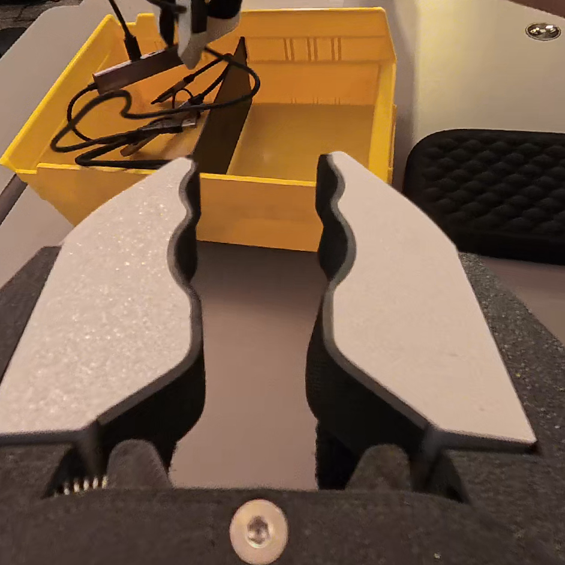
(1) Say the depth of the spot at [432, 50].
Solution: 20.2 inches
(2) Need depth of the spot at [78, 185] from the camera.
Solution: 14.3 inches
(3) Is the camera more than 5 inches away from the spot at [387, 516]? True or false?
Solution: False
(4) What's the depth to the spot at [66, 54]?
Solution: 23.6 inches
(5) Say the depth of the spot at [281, 194].
Solution: 12.8 inches
(6) what is distance of the spot at [294, 219] to the camera
Solution: 13.9 inches
(7) So how far away from us is the spot at [459, 235] in this picture?
Solution: 14.9 inches
